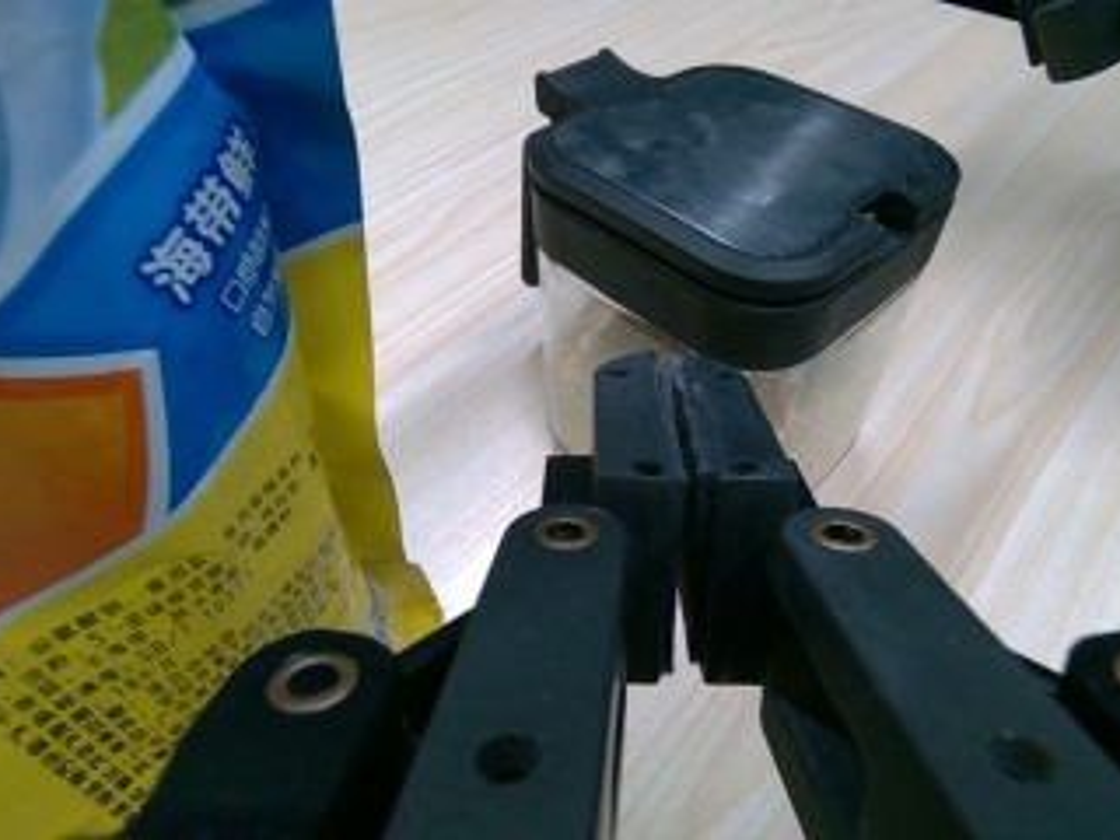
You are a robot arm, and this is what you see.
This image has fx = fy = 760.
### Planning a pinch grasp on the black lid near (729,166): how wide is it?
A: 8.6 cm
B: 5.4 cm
A: 8.6 cm

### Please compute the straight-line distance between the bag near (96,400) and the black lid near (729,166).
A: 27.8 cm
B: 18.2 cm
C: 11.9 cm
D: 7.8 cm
C: 11.9 cm

